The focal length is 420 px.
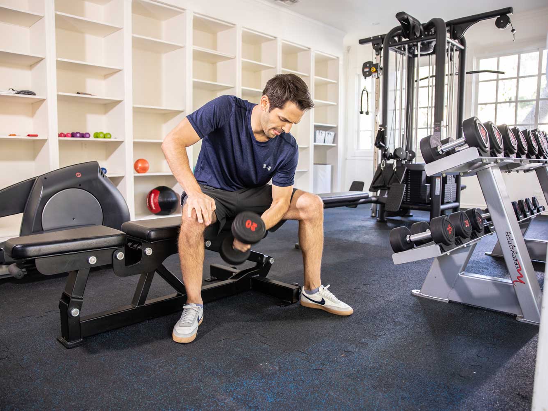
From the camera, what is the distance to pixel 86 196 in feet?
8.24

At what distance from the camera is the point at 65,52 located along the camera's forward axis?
364 cm

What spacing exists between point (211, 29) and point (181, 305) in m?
3.60

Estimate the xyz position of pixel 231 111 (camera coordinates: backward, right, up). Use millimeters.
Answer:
(-1779, -180, 395)

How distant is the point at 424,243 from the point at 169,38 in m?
3.33

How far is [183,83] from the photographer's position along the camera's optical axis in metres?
4.06

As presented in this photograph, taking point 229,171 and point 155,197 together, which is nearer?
point 229,171

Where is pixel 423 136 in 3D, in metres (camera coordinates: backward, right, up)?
(-6.25, 2.19, 1.02)

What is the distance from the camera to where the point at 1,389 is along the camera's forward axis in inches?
48.2

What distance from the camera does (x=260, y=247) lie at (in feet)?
10.7

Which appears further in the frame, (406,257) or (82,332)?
(406,257)

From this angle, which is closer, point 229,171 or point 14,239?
point 14,239

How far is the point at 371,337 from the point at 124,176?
9.05 feet

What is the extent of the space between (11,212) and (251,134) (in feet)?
5.01

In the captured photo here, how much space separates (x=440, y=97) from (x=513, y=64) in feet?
8.12

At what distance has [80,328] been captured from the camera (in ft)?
5.05

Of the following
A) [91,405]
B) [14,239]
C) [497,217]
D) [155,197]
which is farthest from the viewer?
[155,197]

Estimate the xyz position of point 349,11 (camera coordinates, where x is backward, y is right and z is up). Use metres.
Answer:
(-5.20, 0.92, 2.37)

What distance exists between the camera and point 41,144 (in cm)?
337

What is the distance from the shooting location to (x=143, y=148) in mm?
4267

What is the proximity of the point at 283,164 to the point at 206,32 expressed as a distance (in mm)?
3422

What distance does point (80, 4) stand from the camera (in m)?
3.63

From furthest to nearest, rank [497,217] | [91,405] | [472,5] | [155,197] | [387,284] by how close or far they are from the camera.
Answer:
[472,5] > [155,197] > [387,284] > [497,217] > [91,405]
